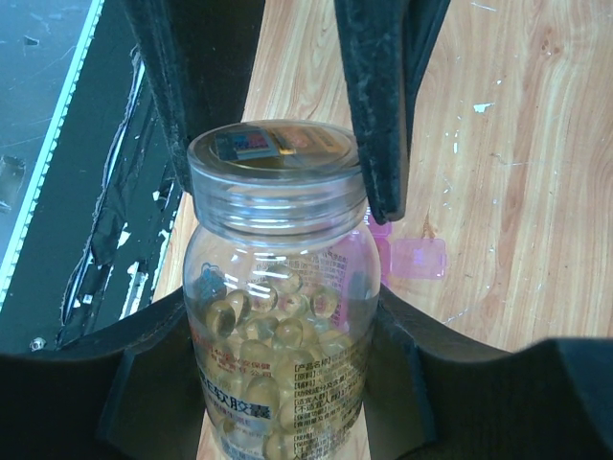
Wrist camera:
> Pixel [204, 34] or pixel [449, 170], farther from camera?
It would be pixel [449, 170].
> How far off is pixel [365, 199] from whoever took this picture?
It's 8.3 cm away.
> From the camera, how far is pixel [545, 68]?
It's 31.5 cm away.
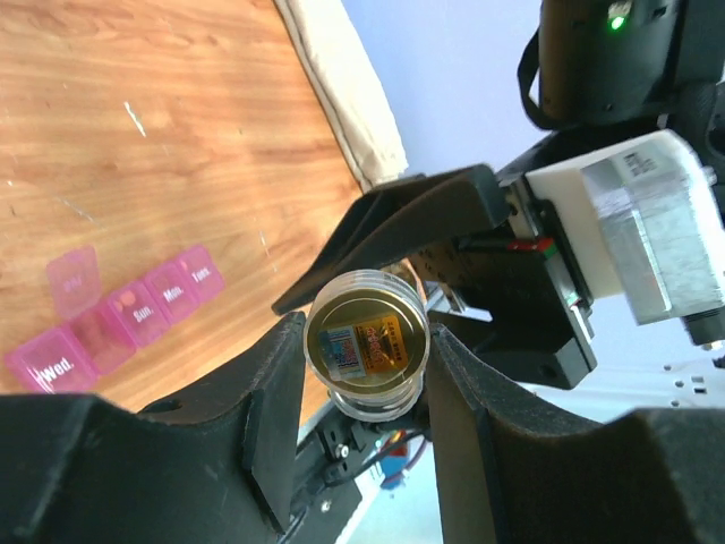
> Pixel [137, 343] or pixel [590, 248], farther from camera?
It would be pixel [137, 343].
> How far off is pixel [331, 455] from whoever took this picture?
It's 43.6 cm away.
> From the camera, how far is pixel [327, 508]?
It's 42.0 cm away.
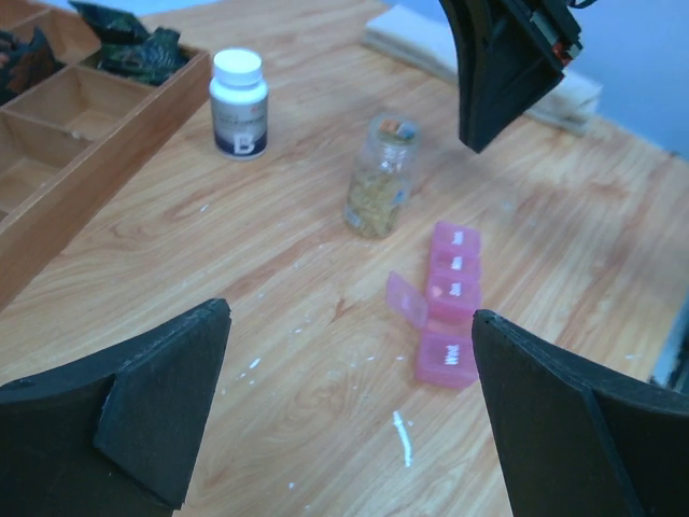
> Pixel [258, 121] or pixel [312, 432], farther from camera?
It would be pixel [258, 121].
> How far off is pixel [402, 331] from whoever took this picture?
It's 31.3 cm away.
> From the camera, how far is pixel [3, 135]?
It's 33.0 cm away.
